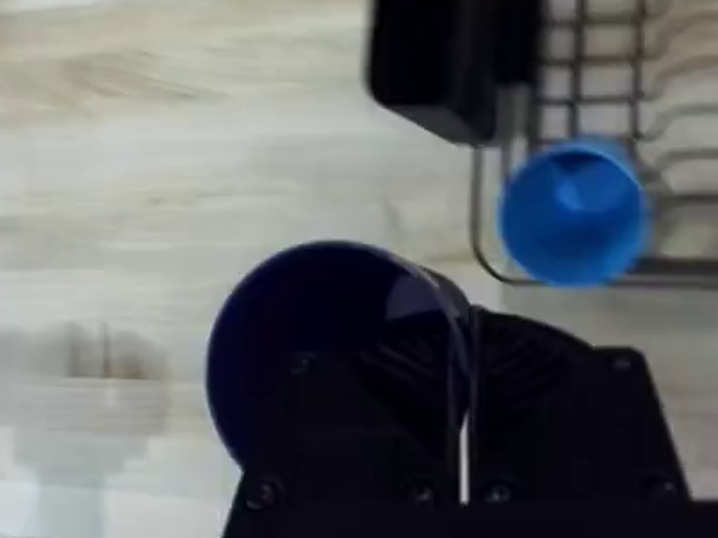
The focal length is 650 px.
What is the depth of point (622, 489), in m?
0.121
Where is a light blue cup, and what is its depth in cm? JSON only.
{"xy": [574, 200], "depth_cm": 43.6}
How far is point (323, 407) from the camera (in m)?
0.144
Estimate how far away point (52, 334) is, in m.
0.557
